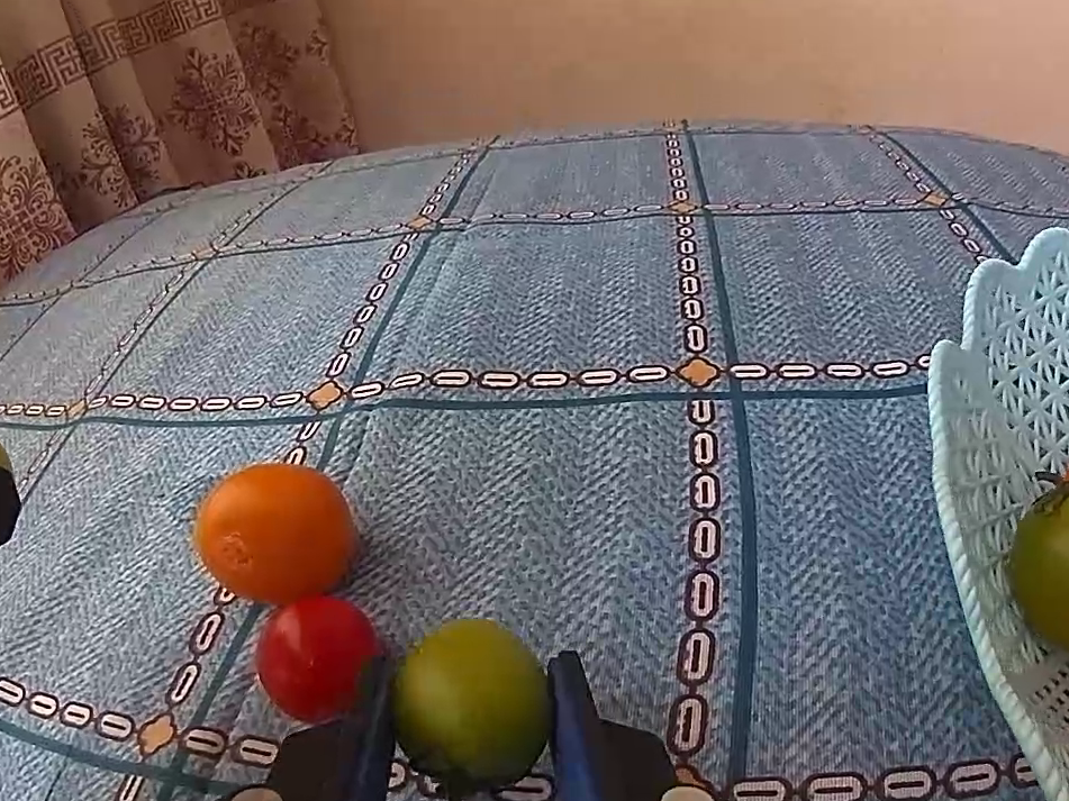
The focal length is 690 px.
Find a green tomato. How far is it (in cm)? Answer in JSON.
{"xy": [468, 697], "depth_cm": 10.7}
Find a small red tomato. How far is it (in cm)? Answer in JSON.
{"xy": [311, 651], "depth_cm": 14.5}
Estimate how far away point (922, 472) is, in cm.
16.1
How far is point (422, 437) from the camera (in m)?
0.218
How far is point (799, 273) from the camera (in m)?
0.234
